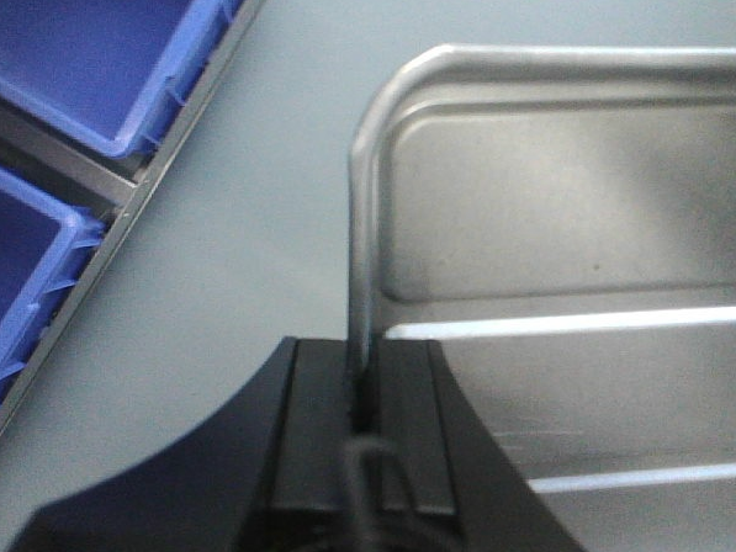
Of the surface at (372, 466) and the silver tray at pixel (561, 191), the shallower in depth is the surface at (372, 466).
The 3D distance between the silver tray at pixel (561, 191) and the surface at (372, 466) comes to 9 cm.
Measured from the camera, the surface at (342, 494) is 8 cm away.
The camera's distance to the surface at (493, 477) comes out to 7 cm.
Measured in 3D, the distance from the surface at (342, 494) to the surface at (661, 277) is 11 cm.
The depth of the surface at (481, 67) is 11 cm.
